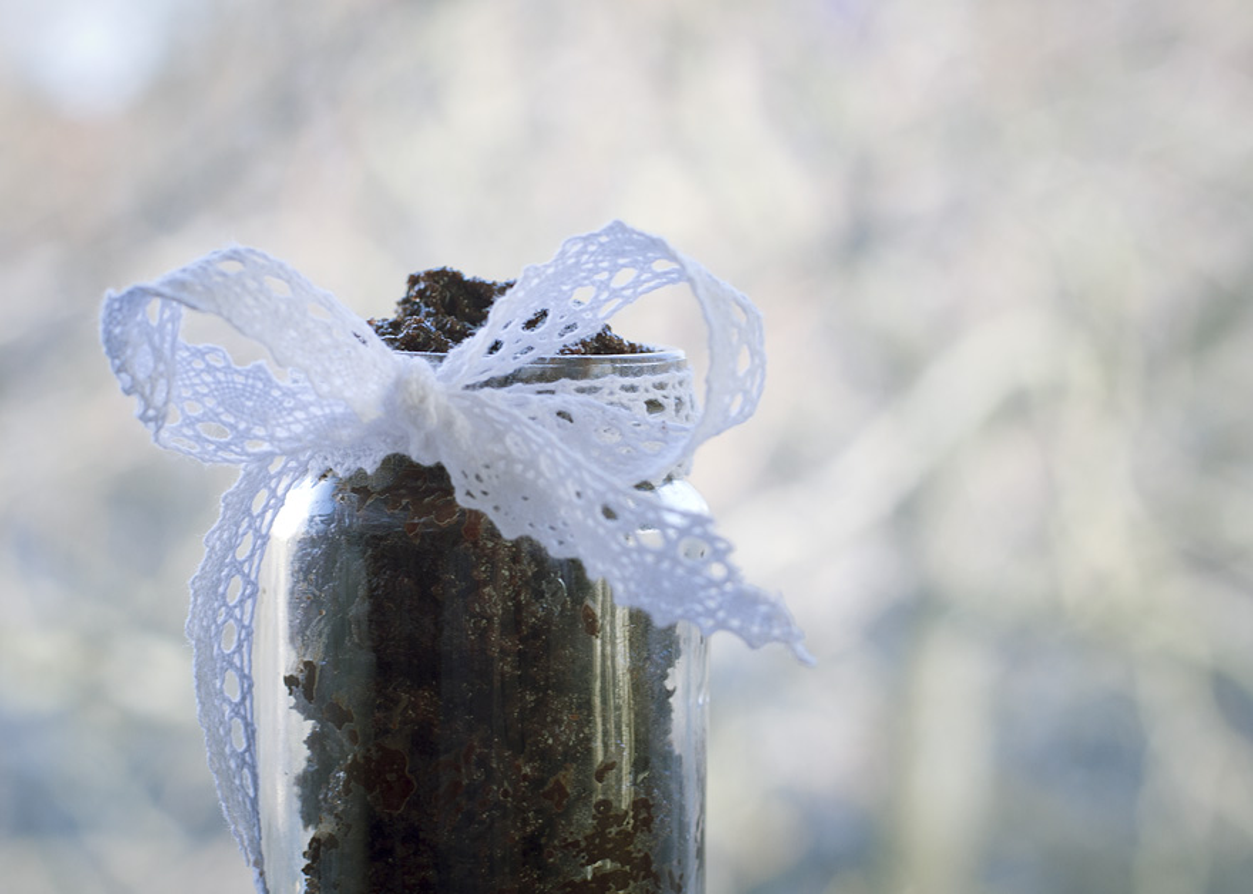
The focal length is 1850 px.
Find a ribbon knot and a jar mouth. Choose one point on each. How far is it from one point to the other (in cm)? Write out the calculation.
Ribbon knot: pixel (426, 412), depth ≈ 25.5 cm
Jar mouth: pixel (584, 365), depth ≈ 27.2 cm
Difference across the image ≈ 2.3 cm
Depth difference = 27.2 - 25.5 = 1.7 cm
Straight-line distance = √(difference across the image² + depth difference²) = √(2.3² + 1.7²) = 2.9 cm
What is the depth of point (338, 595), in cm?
27.0
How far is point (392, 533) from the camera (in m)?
0.266
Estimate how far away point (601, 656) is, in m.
0.269
